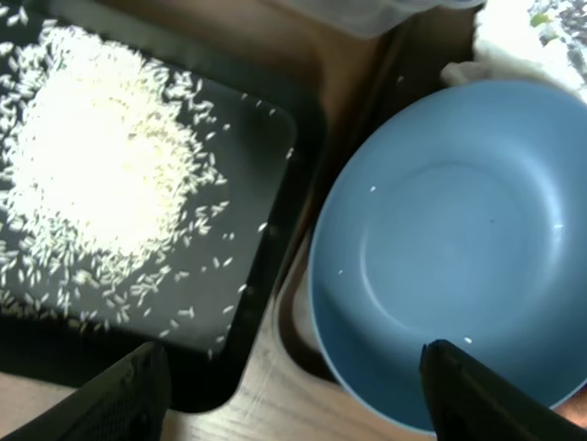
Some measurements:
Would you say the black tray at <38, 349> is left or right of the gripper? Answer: Left.
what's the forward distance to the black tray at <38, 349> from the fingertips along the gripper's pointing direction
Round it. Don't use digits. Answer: Ten centimetres.
